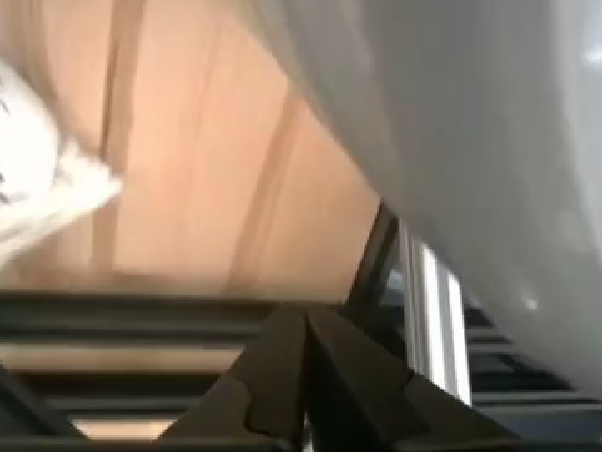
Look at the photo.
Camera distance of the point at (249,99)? 238 mm
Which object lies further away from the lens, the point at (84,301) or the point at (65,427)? the point at (84,301)
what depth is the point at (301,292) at 305 mm
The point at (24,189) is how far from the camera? 213 mm
